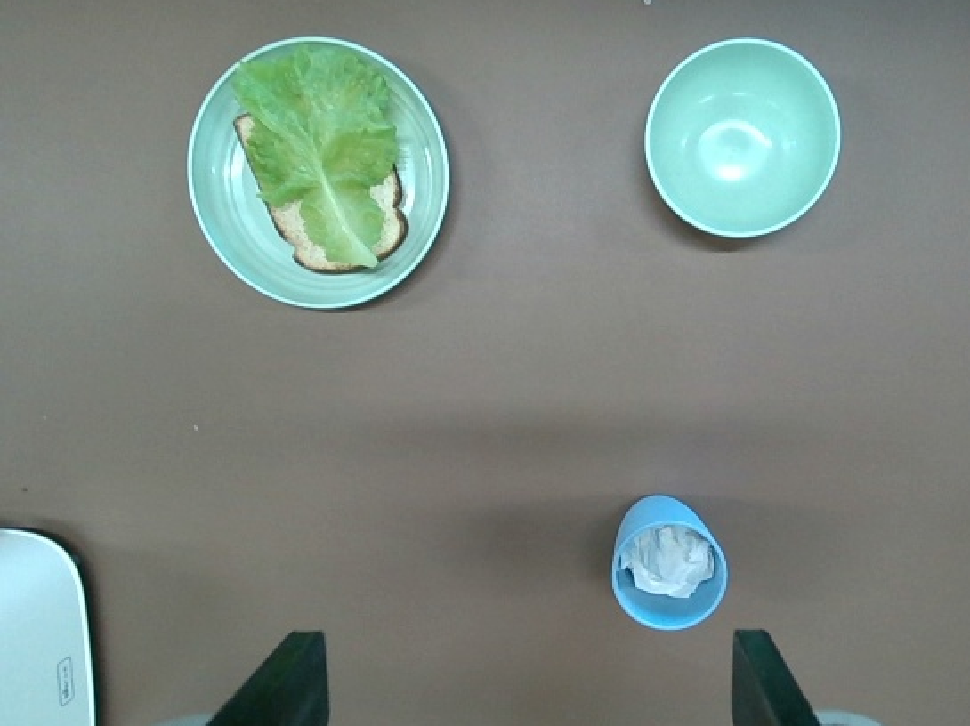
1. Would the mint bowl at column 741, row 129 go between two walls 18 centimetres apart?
Yes
